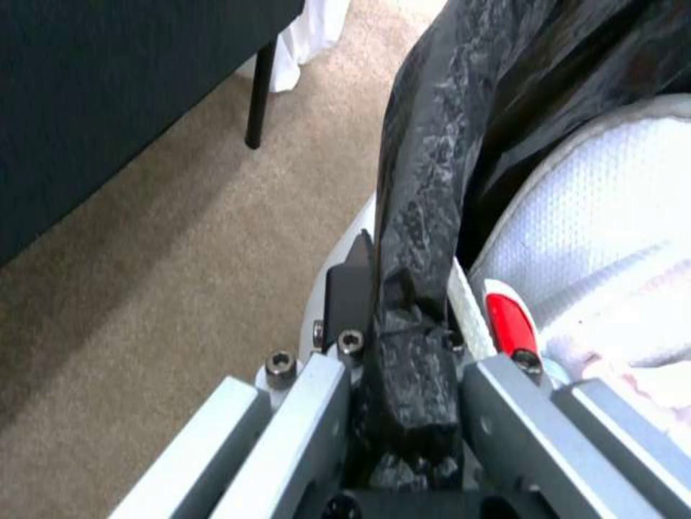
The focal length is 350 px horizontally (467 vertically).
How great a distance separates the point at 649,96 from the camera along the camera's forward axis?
0.555 ft

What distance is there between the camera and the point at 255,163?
1.887 ft

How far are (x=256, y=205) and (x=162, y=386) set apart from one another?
0.769 ft

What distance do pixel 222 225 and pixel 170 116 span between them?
0.674 ft

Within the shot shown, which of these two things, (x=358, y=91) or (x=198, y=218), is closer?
(x=198, y=218)

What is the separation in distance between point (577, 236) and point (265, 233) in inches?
16.67

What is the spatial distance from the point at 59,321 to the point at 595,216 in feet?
1.65

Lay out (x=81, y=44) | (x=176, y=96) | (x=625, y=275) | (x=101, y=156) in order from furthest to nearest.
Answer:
(x=176, y=96), (x=101, y=156), (x=81, y=44), (x=625, y=275)

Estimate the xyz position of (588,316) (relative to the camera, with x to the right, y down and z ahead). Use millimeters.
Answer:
(132, 24, 190)

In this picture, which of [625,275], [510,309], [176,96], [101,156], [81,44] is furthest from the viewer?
[176,96]

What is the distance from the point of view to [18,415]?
1.144 ft

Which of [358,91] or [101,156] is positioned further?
[358,91]

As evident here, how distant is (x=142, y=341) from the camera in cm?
41.5

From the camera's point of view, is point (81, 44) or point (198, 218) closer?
point (81, 44)

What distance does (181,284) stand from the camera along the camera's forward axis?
1.501 ft

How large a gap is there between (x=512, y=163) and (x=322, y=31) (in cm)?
45.5

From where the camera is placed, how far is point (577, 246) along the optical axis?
0.19 m

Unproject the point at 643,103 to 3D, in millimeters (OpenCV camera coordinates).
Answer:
(144, -56, 169)

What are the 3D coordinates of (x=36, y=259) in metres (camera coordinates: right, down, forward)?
(-0.358, 0.001, 0.406)

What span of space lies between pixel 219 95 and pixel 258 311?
305 millimetres

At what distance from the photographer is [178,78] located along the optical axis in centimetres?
30.0

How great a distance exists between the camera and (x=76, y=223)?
437 mm

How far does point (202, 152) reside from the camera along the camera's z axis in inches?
21.51
